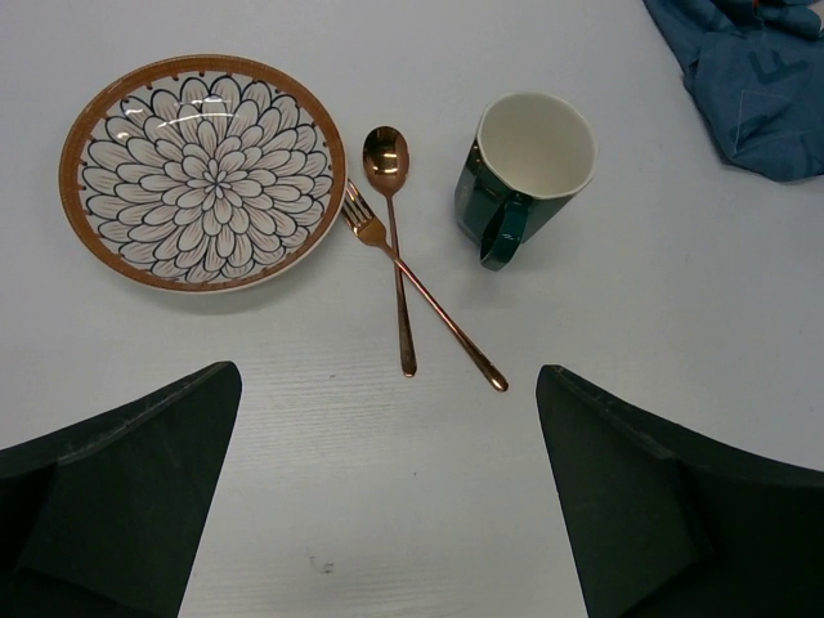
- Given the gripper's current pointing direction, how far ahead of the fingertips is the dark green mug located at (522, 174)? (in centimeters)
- 21.0 cm ahead.
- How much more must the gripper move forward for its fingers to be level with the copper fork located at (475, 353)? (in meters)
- 0.145 m ahead.
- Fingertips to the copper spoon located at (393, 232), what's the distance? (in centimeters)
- The fingertips are 27.6 cm from the copper spoon located at (393, 232).
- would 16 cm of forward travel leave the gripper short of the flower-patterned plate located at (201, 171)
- yep
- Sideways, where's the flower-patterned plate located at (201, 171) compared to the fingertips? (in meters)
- That's 0.162 m left.
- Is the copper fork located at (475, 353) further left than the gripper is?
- nope
